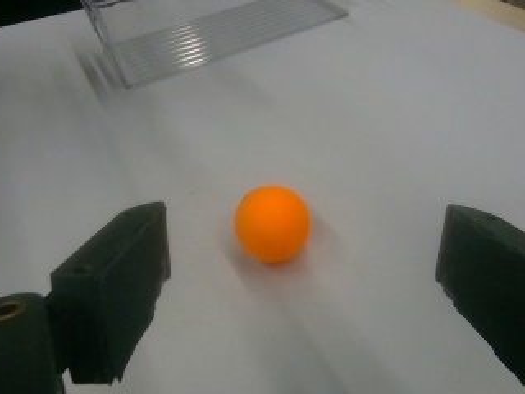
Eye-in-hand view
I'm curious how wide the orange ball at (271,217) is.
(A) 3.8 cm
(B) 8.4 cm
(A) 3.8 cm
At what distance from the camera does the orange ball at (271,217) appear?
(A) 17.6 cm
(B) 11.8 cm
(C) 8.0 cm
(A) 17.6 cm
